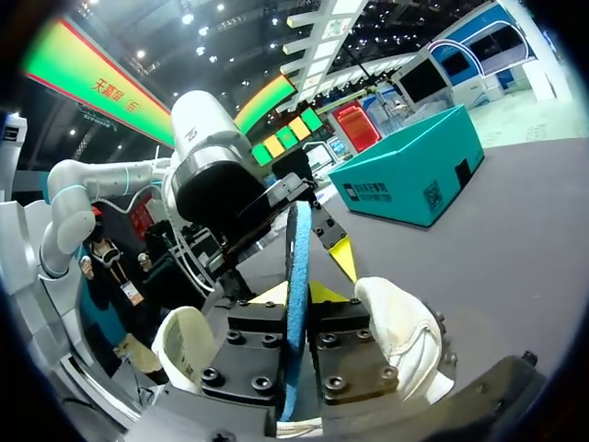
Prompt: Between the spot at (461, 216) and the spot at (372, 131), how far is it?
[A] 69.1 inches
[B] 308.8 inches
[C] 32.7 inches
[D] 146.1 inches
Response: [B] 308.8 inches

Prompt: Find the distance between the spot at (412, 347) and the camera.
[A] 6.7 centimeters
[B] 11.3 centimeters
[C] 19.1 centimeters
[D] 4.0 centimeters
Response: [A] 6.7 centimeters

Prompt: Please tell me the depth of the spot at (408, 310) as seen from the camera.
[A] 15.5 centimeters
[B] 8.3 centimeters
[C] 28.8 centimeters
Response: [B] 8.3 centimeters

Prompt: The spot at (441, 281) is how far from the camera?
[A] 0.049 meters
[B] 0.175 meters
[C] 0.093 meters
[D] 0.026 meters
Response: [B] 0.175 meters

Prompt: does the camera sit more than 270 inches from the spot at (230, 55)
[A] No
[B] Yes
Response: [A] No

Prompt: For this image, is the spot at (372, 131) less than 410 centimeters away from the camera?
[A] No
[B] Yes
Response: [A] No

